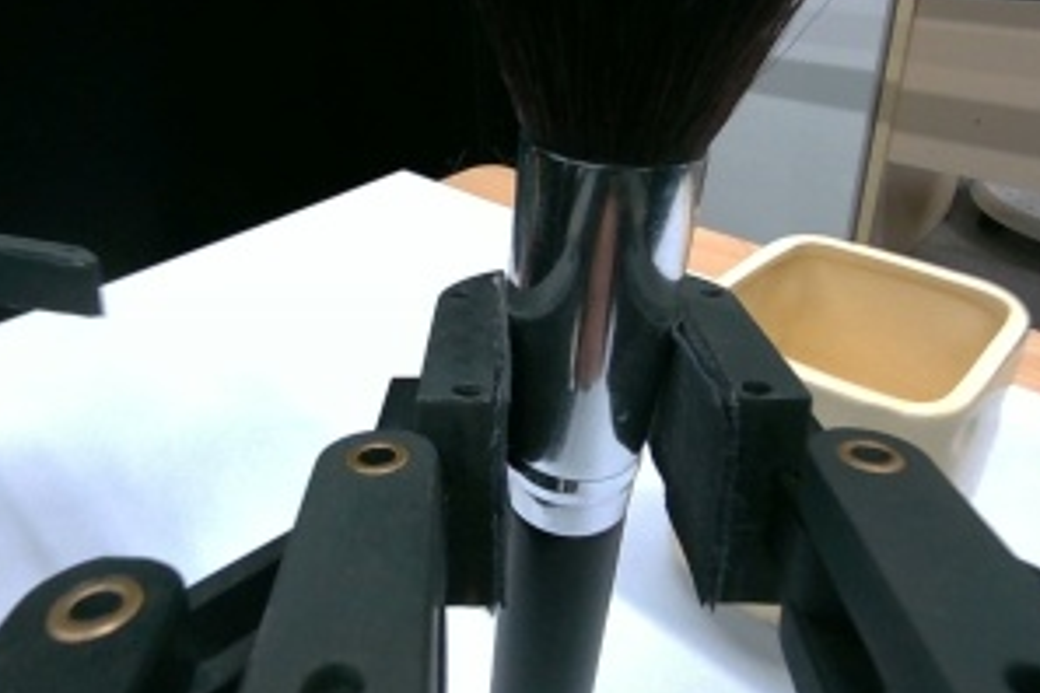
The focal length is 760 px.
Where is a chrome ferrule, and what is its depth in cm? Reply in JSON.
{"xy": [604, 215], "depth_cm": 7.9}
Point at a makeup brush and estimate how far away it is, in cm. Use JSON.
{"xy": [639, 89], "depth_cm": 7.0}
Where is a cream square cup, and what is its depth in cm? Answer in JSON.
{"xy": [898, 334], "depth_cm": 25.9}
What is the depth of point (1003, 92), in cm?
123.2
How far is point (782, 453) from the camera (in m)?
0.076
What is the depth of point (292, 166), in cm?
151.4
